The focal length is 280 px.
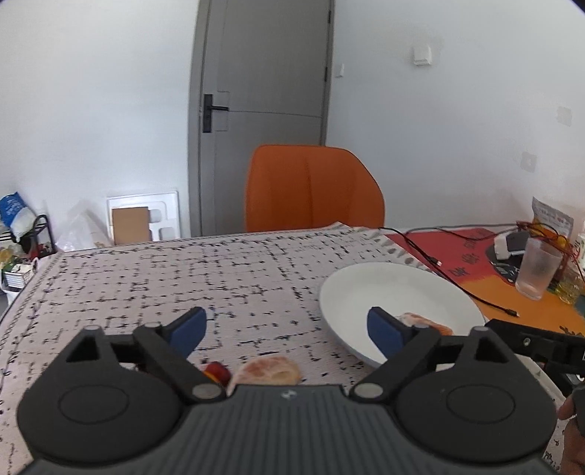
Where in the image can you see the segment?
[421,320]

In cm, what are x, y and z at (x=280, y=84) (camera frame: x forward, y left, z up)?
(153.1, 7.0, 95.5)

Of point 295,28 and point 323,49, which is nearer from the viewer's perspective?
point 295,28

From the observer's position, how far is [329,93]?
1.644 m

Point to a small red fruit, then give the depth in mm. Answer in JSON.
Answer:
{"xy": [217, 370], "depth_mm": 209}

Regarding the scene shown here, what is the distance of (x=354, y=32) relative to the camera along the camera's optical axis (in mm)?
1272

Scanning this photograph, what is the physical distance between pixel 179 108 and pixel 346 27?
1.145 metres

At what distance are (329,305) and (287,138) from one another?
1.567 metres

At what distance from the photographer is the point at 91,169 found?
130.6 cm

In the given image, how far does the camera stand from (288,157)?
2.633 feet

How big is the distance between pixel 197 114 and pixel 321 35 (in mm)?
976

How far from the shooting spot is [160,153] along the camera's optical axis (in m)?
1.450

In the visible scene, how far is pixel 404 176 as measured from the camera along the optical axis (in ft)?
3.740

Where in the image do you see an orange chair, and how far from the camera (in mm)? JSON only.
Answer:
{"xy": [313, 188], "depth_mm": 855}

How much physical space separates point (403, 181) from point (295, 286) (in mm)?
973

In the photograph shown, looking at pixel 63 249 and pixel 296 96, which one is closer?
pixel 63 249

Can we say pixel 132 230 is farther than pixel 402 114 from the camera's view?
Yes

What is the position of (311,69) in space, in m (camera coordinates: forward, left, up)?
(1.551, -0.124, 1.095)

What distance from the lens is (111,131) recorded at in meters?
1.280

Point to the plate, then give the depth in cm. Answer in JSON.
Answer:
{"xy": [387, 290], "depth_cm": 35.4}

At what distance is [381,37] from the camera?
3.572ft
